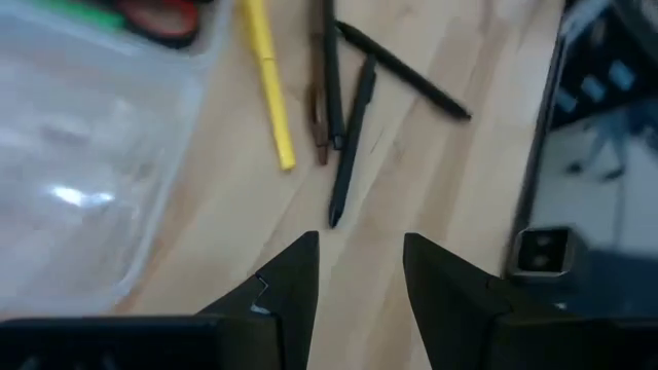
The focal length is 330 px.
Input: Vertically, in the tool's frame, how far is it from the tool tip's line to the brownish pen @ 316,90?
Output: Up 40 mm
Input: In the camera's picture, would you move the gripper up or down to point at the yellow pencil @ 275,94?
Output: Up
Input: Tell me how much farther the gripper must advance to line up with the yellow pencil @ 275,94.
Output: 133 mm
Input: For alignment with the dark pen @ 368,76, how should the TCP move sideways and vertically in the tool frame?
Output: Right 18 mm; up 49 mm
Input: Robot, how far forward along the tool axis is the brownish pen @ 316,90 from your fingertips?
Output: 150 mm
